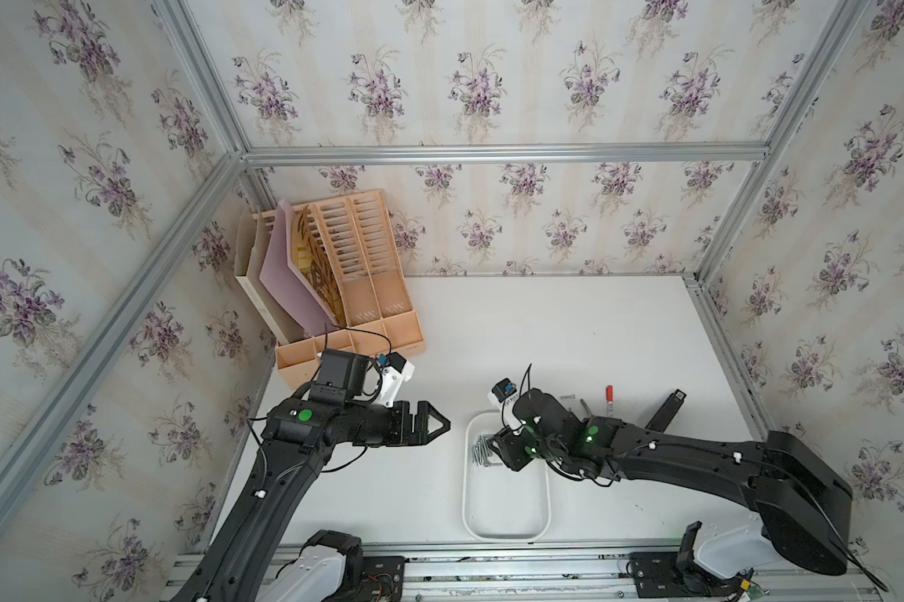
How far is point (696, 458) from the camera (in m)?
0.500
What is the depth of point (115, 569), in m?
0.653
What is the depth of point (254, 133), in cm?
94.0
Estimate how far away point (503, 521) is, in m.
0.808
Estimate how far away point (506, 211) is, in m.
1.122
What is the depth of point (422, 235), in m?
1.177
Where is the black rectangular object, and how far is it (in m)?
(662, 418), 0.947 m
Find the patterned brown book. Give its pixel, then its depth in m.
(311, 259), 0.994 m
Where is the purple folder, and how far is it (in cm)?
(280, 276), 85.6 cm
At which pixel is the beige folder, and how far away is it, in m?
(250, 254), 0.842 m
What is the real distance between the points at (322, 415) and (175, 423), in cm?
47.7
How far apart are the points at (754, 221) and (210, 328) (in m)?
1.289
